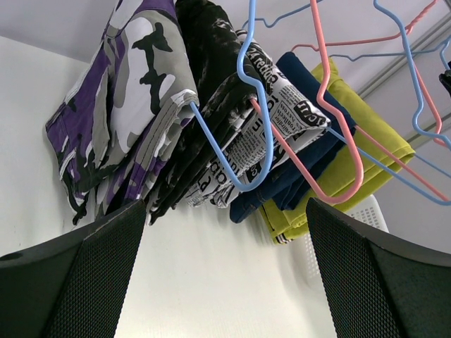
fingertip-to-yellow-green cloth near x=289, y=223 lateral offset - Right 0.120 metres.
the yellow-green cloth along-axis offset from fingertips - 0.176 metres.
